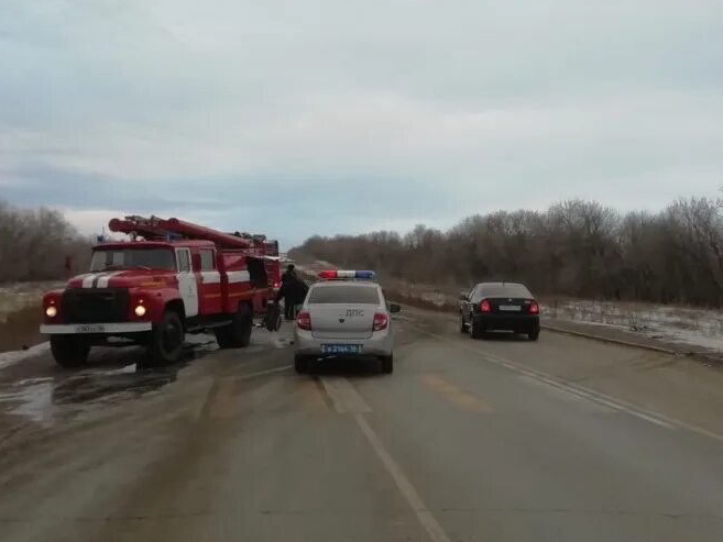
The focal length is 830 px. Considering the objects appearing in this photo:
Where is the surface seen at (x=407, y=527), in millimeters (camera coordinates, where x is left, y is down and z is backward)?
(-315, 1752, -5728)

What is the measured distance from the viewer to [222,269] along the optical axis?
65.7 ft

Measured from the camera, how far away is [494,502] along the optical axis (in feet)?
21.0

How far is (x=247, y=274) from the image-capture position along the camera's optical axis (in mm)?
22395

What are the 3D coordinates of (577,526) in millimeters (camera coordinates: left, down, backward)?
(-1497, 1771, -5827)

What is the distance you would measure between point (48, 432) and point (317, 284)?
24.0 ft

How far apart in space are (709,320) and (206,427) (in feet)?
107

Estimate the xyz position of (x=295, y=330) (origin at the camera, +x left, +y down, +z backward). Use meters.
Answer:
(1.19, 1.07, -14.92)

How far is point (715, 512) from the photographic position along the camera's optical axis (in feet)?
20.5

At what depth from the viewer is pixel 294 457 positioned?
8008 millimetres

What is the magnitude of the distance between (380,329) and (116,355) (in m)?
7.31

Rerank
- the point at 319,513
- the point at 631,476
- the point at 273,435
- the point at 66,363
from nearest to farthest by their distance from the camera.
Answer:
the point at 319,513
the point at 631,476
the point at 273,435
the point at 66,363

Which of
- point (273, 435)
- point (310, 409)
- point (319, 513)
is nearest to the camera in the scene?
point (319, 513)

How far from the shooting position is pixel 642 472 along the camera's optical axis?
297 inches

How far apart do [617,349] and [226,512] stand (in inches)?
638

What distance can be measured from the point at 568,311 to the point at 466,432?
32.2m

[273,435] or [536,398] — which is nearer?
[273,435]

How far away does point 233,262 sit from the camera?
21.3m

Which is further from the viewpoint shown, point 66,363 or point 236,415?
point 66,363

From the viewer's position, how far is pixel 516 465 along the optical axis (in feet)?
25.3

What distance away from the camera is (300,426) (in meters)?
9.76

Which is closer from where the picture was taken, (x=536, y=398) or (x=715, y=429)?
(x=715, y=429)

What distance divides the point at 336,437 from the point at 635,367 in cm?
943
